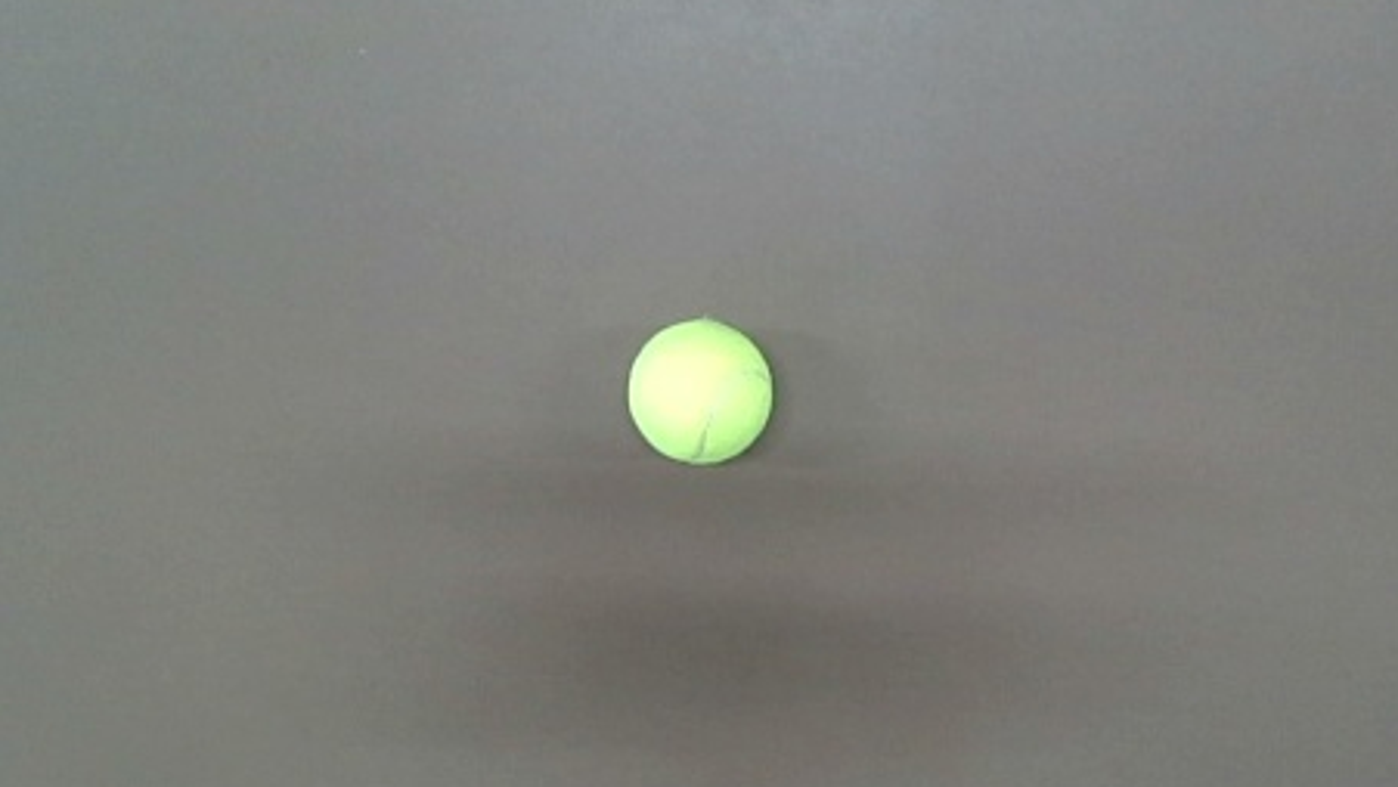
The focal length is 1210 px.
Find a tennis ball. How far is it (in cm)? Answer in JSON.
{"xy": [699, 388], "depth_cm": 52.9}
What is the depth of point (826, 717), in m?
0.616
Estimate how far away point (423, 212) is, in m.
0.571
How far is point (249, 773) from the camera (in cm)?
62.4
